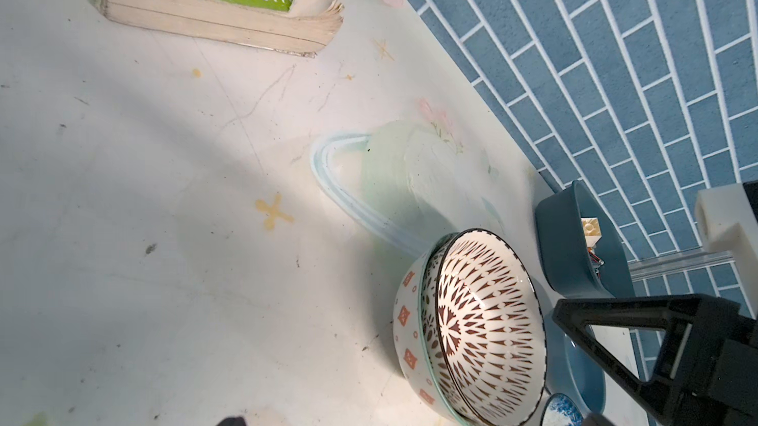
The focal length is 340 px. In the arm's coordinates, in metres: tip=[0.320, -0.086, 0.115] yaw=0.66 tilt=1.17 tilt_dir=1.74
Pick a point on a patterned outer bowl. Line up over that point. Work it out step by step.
Patterned outer bowl: at (488, 310)
Going straight down, the gripper lands at: (238, 419)
Offset right in the image ≈ 0.154 m
Offset up in the image ≈ 0.068 m
Image right, in the arm's axes = (cos(yaw), sin(yaw)) = (cos(0.66), sin(0.66)) = (0.790, 0.613)
Image up, in the arm's axes = (-sin(yaw), cos(yaw)) = (-0.613, 0.790)
Move = offset right × image right + offset up × image up = 0.154 × (0.790, 0.613) + 0.068 × (-0.613, 0.790) = (0.080, 0.148) m
Target = tip + move = (0.320, -0.086) + (0.080, 0.148) = (0.400, 0.062) m
Length of the move = √(0.080² + 0.148²) = 0.168 m
Lined up before moving (within 0.02 m)? 0.168 ≥ 0.02, so no
